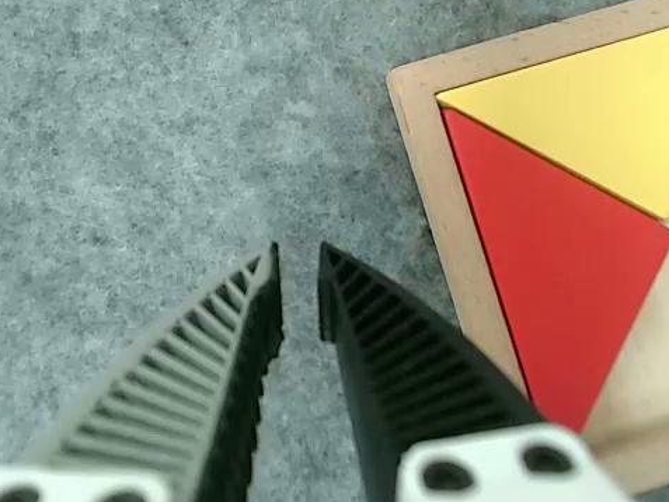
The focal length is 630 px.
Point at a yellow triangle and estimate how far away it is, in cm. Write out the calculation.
Location: (623, 112)
Edge pixels: (604, 47), (650, 211)
Size in pixels = √((650 - 604)² + (211 - 47)²) = 170 px
True size ≈ 4.6 cm
Distance from the camera = focal length · true size / size in pixels = 630 · 4.6 / 170 = 17.0 cm
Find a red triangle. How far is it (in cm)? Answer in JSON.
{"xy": [577, 255], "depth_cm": 16.4}
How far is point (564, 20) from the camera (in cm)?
17.5
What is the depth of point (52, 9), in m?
0.177
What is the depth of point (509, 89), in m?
0.171
